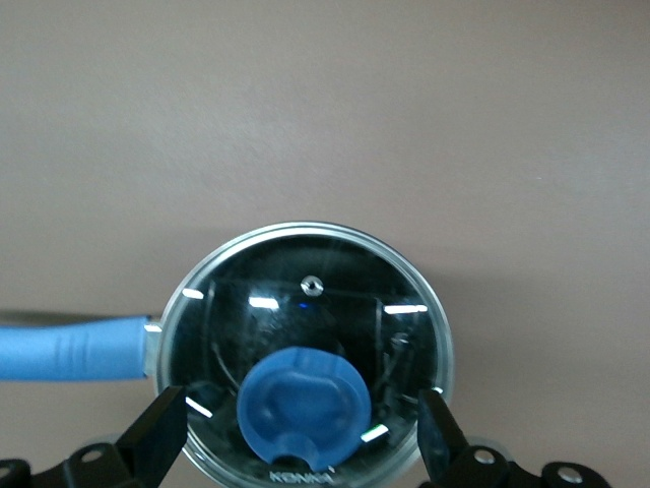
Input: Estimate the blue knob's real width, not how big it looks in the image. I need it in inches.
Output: about 2.5 in
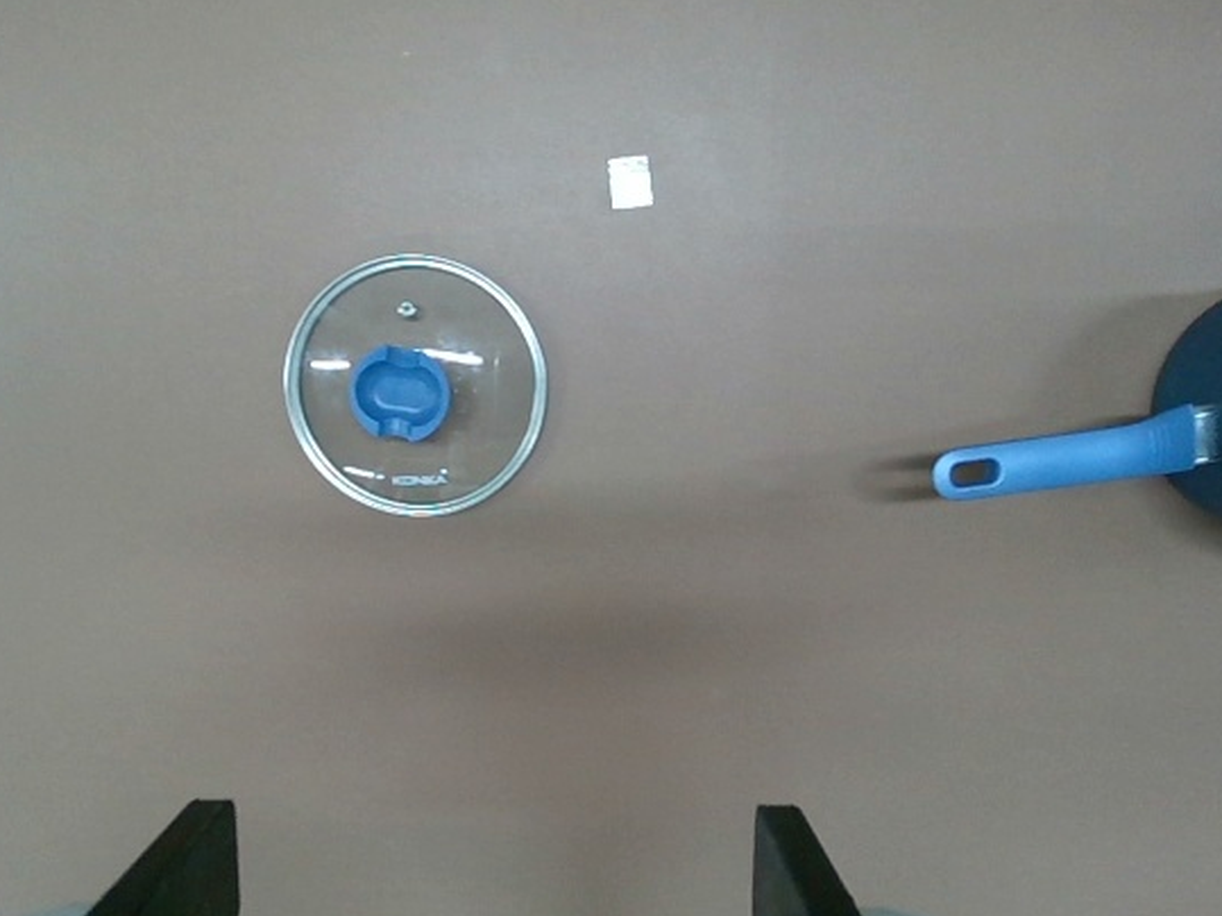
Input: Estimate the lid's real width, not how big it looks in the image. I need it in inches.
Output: about 6.7 in
